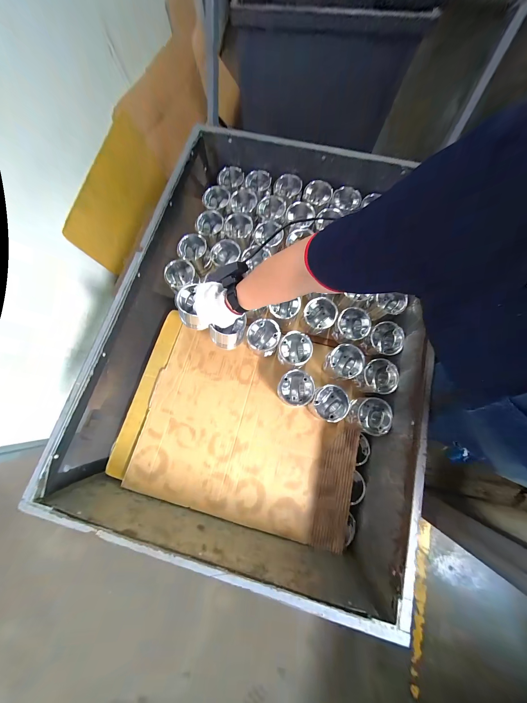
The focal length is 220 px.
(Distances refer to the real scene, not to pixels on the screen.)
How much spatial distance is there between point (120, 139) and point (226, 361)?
1.304 m

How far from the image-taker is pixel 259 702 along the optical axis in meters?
0.908

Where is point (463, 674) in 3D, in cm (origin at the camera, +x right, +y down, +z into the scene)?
(79.7, 128.8, 88.7)

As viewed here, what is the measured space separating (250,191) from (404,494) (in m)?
0.939

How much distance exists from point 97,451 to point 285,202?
143.3cm

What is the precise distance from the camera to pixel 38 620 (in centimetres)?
95.2

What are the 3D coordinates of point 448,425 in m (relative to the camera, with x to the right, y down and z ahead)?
(0.372, 0.150, 0.447)

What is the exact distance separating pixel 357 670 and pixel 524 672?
2.085 feet

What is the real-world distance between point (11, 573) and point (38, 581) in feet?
0.462

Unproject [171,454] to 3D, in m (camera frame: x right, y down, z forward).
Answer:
(-0.256, 0.286, 0.617)

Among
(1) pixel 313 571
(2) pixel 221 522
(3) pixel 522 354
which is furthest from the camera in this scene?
(2) pixel 221 522

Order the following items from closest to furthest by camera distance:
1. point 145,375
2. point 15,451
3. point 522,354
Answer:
point 522,354, point 145,375, point 15,451

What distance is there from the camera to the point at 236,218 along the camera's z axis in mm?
727

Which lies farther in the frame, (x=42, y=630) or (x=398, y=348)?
(x=42, y=630)

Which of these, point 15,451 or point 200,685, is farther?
point 200,685

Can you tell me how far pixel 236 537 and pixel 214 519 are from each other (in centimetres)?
8.3

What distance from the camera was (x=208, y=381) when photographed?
2.195ft

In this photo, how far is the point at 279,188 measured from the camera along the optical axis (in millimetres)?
772

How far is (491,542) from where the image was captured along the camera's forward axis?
0.673 m

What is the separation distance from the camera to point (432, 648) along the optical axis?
36.30 inches

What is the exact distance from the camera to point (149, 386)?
682 millimetres

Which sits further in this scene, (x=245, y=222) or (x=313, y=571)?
(x=245, y=222)

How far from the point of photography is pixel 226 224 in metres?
0.721
